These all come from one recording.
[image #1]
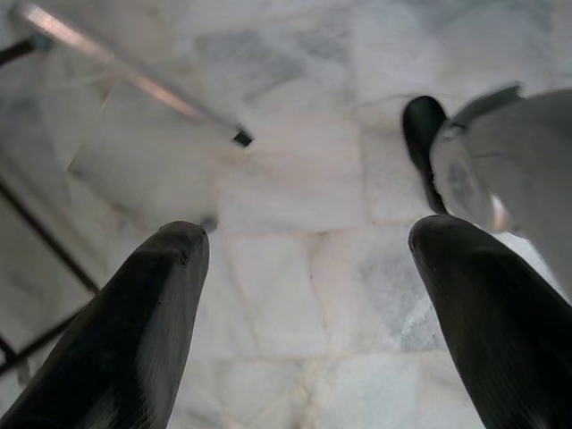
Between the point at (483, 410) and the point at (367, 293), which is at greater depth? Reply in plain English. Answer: My answer is the point at (367, 293).
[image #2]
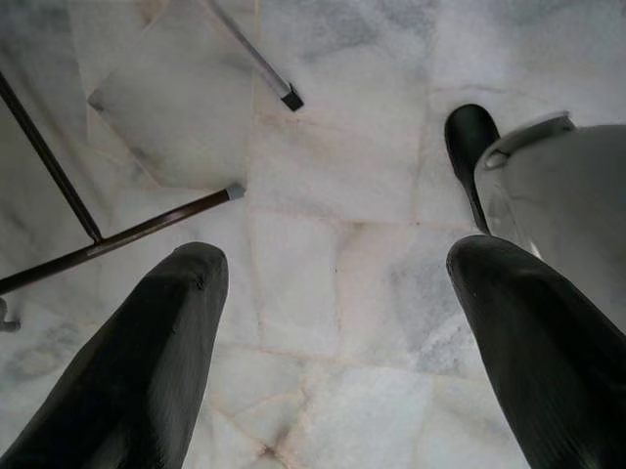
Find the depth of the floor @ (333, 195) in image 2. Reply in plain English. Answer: I'd say 62.7 cm.
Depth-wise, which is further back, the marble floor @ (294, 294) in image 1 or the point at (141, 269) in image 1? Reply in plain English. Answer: the marble floor @ (294, 294) in image 1
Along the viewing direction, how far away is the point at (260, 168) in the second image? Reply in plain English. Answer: Depth: 64.3 cm.
